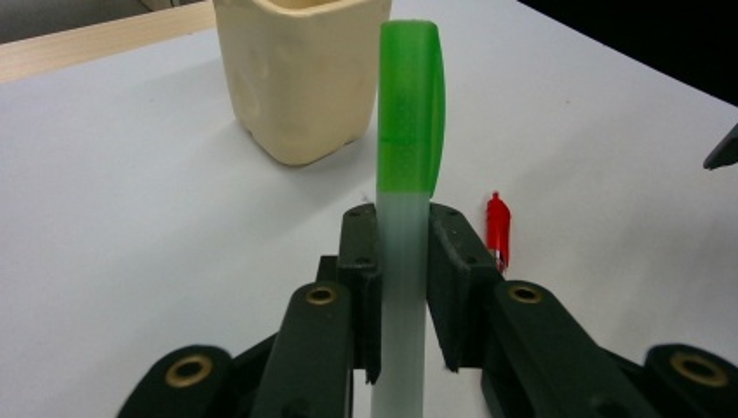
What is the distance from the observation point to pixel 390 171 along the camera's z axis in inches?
3.44

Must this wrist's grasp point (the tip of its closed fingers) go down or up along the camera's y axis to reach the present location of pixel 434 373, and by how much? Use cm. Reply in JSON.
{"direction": "down", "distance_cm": 7.8}

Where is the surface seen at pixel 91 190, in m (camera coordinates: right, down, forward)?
(-0.174, -0.012, 0.234)

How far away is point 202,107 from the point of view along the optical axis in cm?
29.5

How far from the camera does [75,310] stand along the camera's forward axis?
0.620 ft

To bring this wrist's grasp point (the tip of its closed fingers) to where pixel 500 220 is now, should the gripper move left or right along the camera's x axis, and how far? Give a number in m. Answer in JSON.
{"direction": "right", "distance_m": 0.078}

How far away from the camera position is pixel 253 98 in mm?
234

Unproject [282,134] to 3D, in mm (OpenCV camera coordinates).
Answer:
(-55, -47, 239)

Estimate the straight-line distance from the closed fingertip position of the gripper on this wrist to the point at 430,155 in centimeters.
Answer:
3.5

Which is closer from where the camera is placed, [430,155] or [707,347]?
[430,155]

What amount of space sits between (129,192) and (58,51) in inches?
8.63

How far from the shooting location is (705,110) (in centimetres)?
40.2

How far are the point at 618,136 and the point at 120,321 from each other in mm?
411

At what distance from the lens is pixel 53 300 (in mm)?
191

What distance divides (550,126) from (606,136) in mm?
54

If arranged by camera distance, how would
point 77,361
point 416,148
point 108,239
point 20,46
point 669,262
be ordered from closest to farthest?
point 416,148 → point 77,361 → point 108,239 → point 669,262 → point 20,46

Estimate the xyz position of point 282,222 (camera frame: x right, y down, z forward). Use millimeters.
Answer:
(-55, 8, 240)

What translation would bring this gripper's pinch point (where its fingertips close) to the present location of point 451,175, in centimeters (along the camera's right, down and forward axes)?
(5.3, -3.3, 17.3)

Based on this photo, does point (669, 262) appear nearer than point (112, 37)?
Yes

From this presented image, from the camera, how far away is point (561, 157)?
318mm

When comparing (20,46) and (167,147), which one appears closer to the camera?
(167,147)

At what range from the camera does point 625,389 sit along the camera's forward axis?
0.160ft

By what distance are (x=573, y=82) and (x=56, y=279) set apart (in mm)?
465

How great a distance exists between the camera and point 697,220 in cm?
29.3

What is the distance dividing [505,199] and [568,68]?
23.5cm

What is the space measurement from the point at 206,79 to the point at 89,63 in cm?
9.4

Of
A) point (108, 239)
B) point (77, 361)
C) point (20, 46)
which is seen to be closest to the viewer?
point (77, 361)
